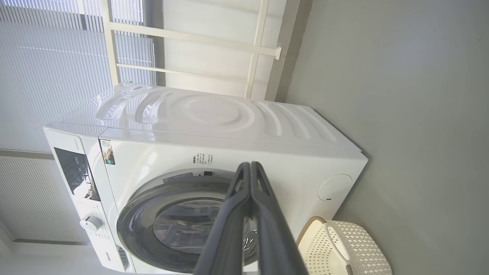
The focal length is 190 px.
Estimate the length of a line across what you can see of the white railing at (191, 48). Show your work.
True size ≈ 89.9 cm
Opposite edges: (106, 48), (281, 48)
Size in pixels = 281 − 106 = 175 px
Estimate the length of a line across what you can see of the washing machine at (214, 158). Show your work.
True size ≈ 81.3 cm
Opposite edges: (74, 205), (326, 121)
Size in pixels = √((326 − 74)² + (205 − 121)²) = 266 px
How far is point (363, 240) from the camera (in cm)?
44.6
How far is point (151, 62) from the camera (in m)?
1.027
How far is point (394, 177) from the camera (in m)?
0.444
